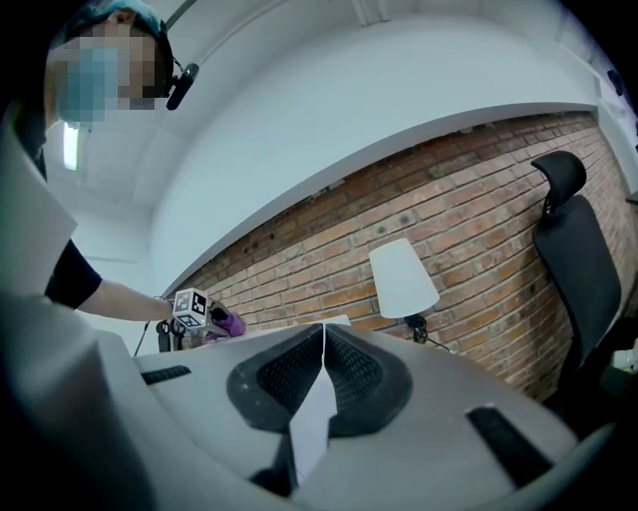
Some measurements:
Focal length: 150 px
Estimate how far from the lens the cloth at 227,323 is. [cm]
About 40.6 cm from the camera.

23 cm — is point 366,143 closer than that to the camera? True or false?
False

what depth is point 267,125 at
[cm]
About 59.6 cm.

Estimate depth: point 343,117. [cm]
The depth is 42.9 cm.

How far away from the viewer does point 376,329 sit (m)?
The depth is 0.470 m.

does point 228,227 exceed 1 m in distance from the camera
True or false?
False

